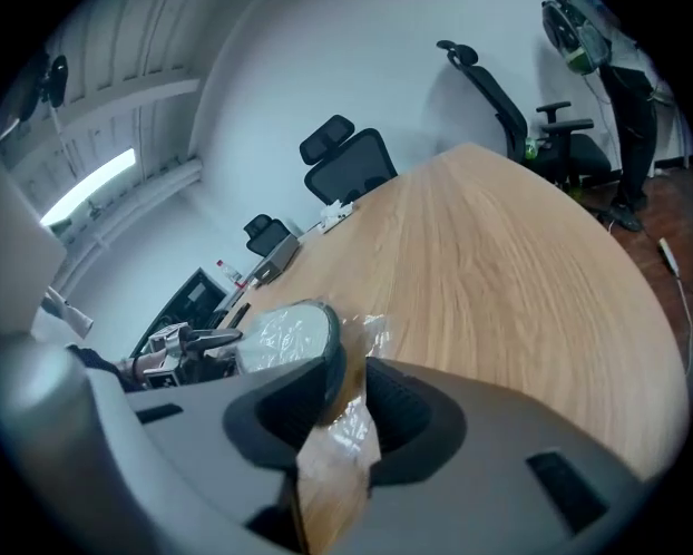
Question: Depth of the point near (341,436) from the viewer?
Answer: ~0.09 meters

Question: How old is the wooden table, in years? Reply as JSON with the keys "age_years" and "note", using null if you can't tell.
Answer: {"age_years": null, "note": "The table's age can't be told from the photo."}

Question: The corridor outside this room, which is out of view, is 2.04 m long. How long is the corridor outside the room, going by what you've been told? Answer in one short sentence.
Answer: The corridor is 2.04 m long.

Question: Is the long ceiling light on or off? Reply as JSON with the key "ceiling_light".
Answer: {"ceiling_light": "on"}

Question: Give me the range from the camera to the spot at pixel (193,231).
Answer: ~2.11 meters

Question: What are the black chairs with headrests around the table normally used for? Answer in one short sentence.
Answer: They are normally used for sitting on, such as at a desk or table.

